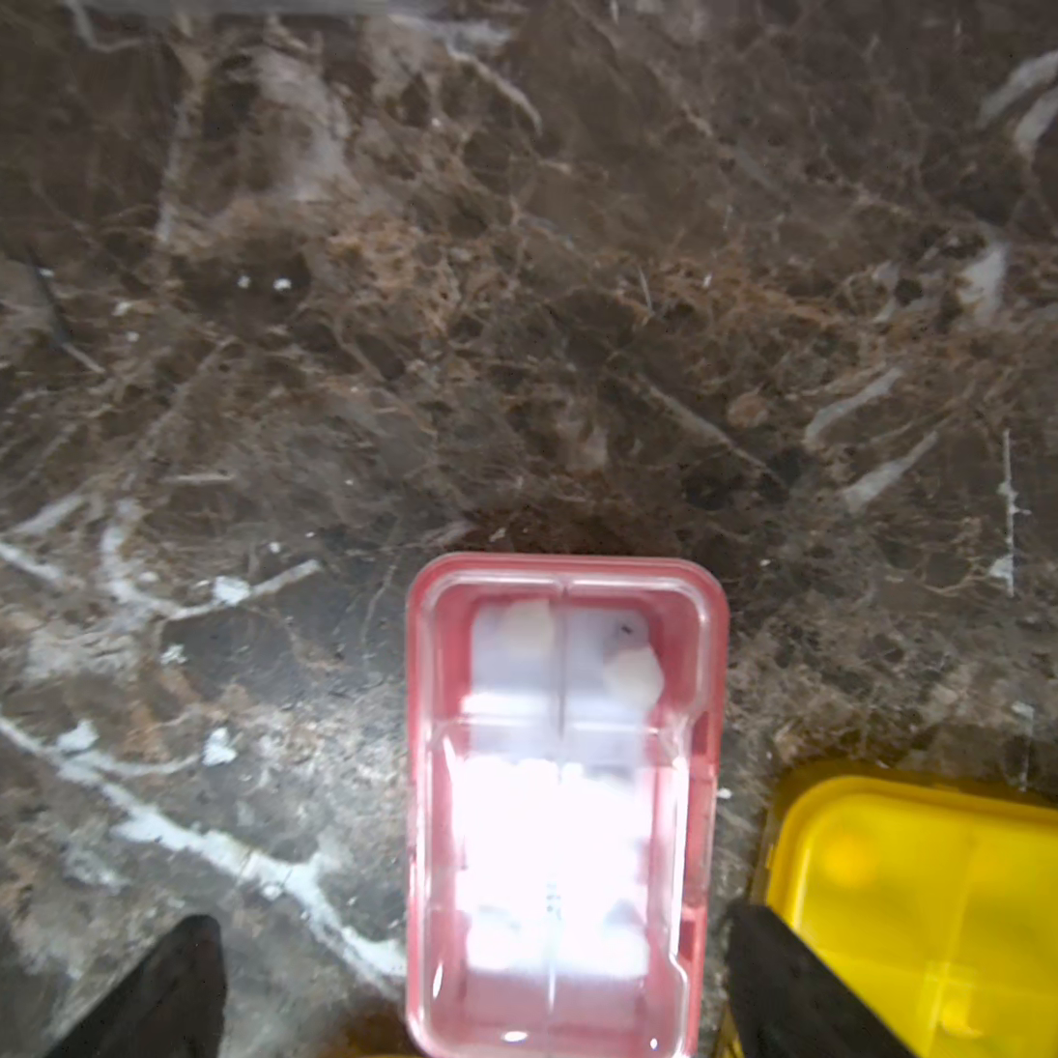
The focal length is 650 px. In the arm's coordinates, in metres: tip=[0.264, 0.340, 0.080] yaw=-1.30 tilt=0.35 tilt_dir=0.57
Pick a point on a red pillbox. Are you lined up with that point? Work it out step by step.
Red pillbox: pixel (565, 805)
Spot straight below the gripper: (506, 778)
Gap right in the image ~ 0.013 m
Gap up in the image ~ -0.005 m
Image right, in the arm's axes = (cos(yaw), sin(yaw)) = (cos(-1.30), sin(-1.30)) = (0.267, -0.964)
Image up, in the arm's axes = (-sin(yaw), cos(yaw)) = (0.964, 0.267)
Move = gap right * image right + gap up * image up = 0.013 * (0.267, -0.964) + (-0.005) * (0.964, 0.267) = (-0.001, -0.014) m
New position = tip + move = (0.264, 0.340) + (-0.001, -0.014) = (0.263, 0.326) m
Distance to move = sqrt((-0.001)**2 + (-0.014)**2) = 0.014 m
Lined up (within 0.02 m)? 0.014 < 0.02, so yes
